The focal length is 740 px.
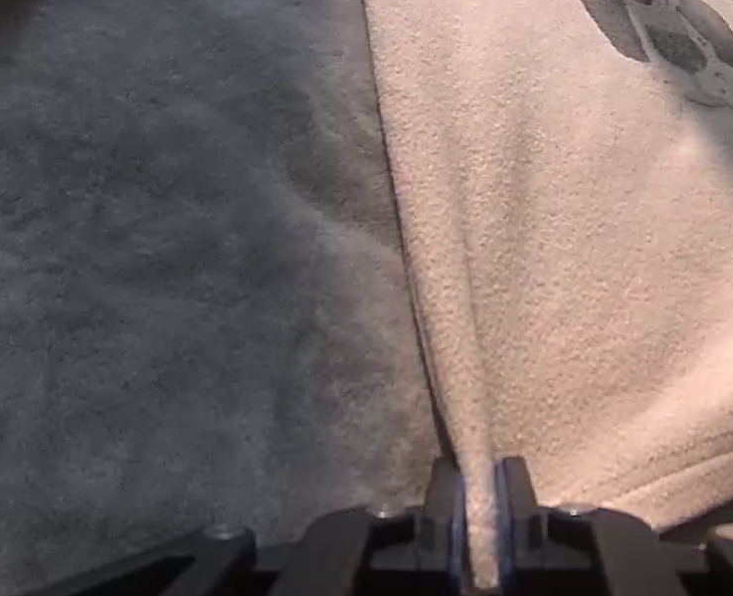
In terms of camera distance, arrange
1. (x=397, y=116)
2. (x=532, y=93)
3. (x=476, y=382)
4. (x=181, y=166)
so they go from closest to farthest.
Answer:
(x=476, y=382) → (x=181, y=166) → (x=397, y=116) → (x=532, y=93)

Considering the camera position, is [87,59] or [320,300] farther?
[87,59]

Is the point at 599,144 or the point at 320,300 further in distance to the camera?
the point at 599,144

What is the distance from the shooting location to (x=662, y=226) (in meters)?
0.222

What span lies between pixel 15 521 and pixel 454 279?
11.5cm

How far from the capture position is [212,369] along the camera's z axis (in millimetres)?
160

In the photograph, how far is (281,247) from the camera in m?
0.183

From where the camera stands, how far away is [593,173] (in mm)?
227

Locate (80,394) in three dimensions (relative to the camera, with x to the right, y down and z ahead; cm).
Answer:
(-6.1, 2.0, 14.8)

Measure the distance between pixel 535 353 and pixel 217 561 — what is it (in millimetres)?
112

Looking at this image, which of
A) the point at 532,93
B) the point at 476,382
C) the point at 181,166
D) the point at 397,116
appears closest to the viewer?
the point at 476,382

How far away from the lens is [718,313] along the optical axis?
205 mm

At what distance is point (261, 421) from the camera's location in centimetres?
15.7

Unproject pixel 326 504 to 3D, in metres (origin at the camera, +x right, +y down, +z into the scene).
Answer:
(-0.009, 0.042, 0.149)

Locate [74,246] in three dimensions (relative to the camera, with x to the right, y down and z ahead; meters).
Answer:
(-0.070, -0.012, 0.167)

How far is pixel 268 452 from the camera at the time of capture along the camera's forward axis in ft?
0.501

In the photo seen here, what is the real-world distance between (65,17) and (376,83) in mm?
101

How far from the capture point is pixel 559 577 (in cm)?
9.3

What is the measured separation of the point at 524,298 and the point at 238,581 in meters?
0.124

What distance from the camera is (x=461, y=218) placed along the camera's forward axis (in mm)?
198

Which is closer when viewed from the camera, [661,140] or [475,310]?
[475,310]

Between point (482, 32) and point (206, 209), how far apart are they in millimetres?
129

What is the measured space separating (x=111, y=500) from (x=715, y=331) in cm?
16.7
